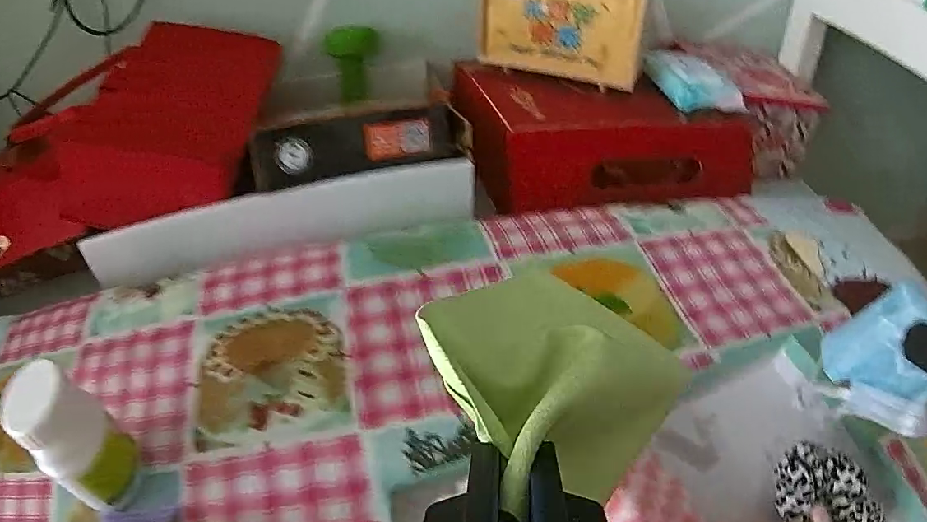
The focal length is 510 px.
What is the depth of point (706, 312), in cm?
37.8
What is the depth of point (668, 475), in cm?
26.4
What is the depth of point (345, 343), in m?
0.342
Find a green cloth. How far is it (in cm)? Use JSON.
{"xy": [537, 361], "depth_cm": 13.9}
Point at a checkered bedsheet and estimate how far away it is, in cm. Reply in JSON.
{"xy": [299, 477], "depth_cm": 27.6}
